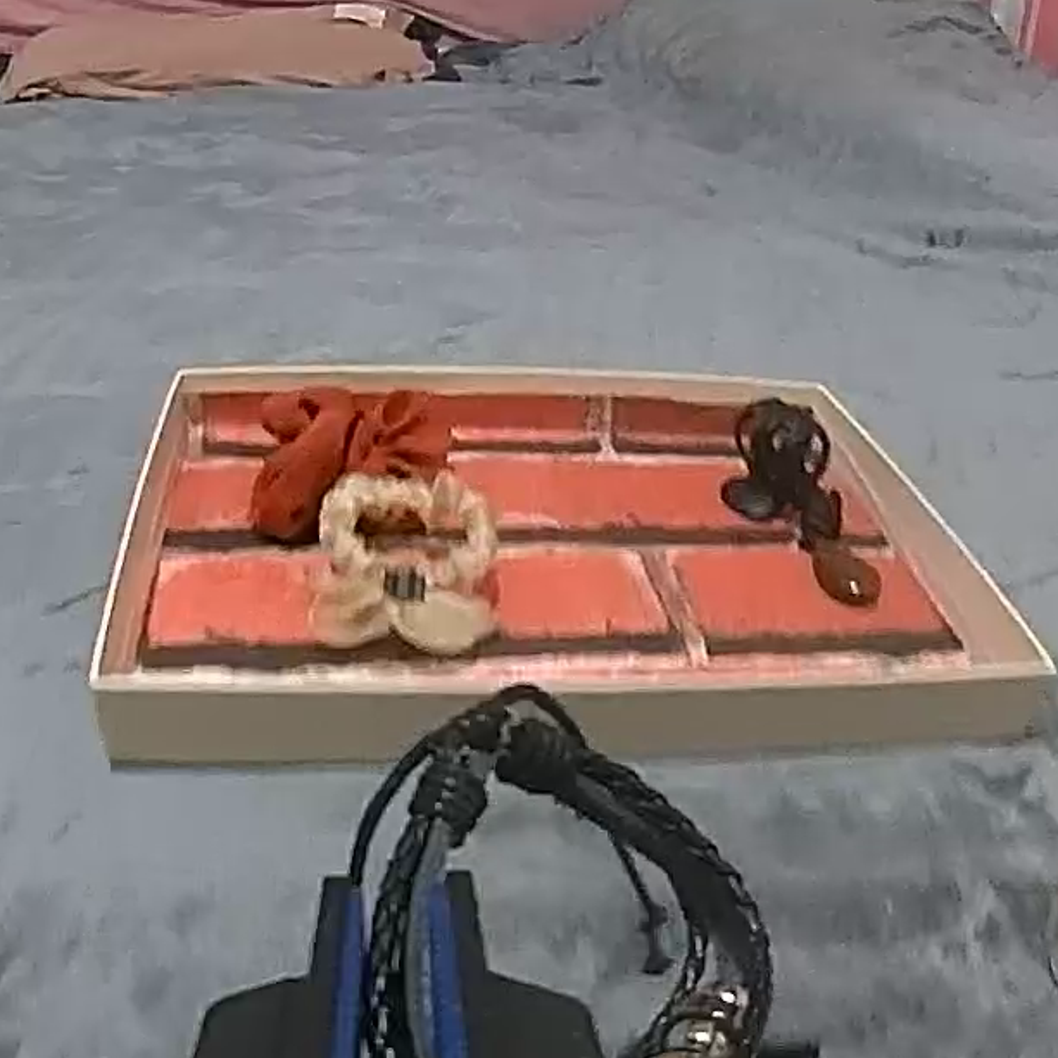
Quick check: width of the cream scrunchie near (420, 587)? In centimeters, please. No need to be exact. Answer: 6cm
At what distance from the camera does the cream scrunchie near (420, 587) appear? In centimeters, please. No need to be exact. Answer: 38cm
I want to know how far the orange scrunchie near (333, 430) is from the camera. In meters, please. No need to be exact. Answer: 0.42m
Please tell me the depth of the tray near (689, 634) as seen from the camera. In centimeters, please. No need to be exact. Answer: 39cm
